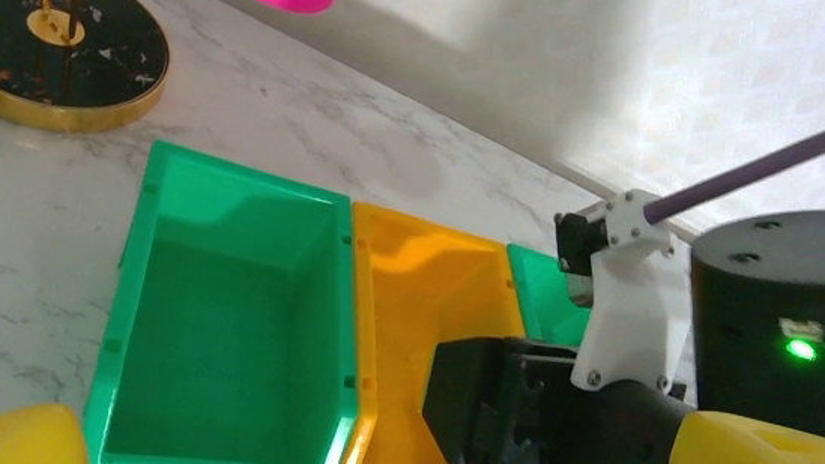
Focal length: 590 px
Tell me if the fingertips are on the left or right side of the yellow container at column 432, row 283 as seen in the image. Answer: Left
Which way along the image's horizontal axis does the yellow container at column 432, row 283 need to go to meet the green bin at column 221, row 410? Reply with left or right. Answer: Left
Would the gripper's fingertips stop short of the green bin at column 221, row 410 on a forward move of 10 cm? Reply YES or NO. Answer: YES
